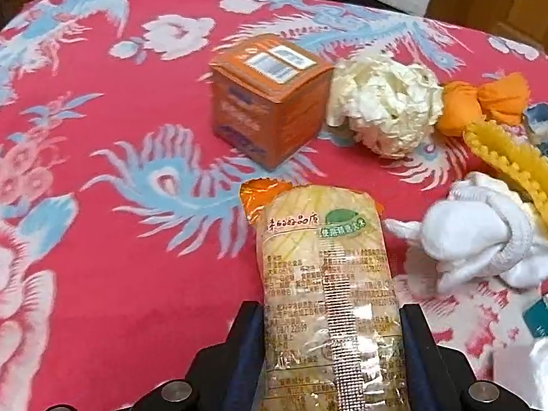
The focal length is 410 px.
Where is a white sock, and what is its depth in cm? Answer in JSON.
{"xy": [477, 242], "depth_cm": 15.3}
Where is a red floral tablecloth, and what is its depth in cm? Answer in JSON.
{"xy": [33, 231], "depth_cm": 15.8}
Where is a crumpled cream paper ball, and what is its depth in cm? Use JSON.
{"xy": [387, 101], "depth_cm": 20.2}
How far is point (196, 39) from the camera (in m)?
0.281
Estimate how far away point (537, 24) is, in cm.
131.8
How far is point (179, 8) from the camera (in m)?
0.310
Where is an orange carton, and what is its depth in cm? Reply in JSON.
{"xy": [270, 98], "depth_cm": 17.2}
